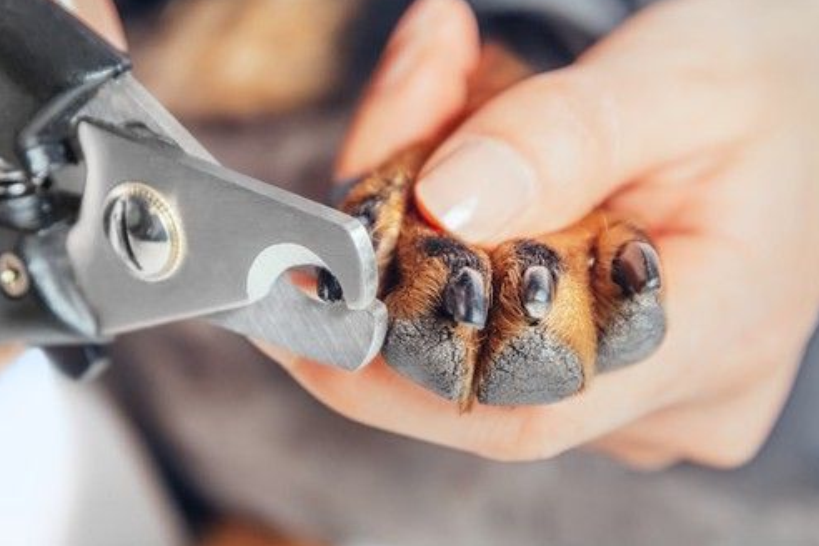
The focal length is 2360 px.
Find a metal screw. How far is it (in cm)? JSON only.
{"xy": [143, 232], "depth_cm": 27.8}
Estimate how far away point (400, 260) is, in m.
0.273
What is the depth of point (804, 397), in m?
0.345
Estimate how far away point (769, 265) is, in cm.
31.9
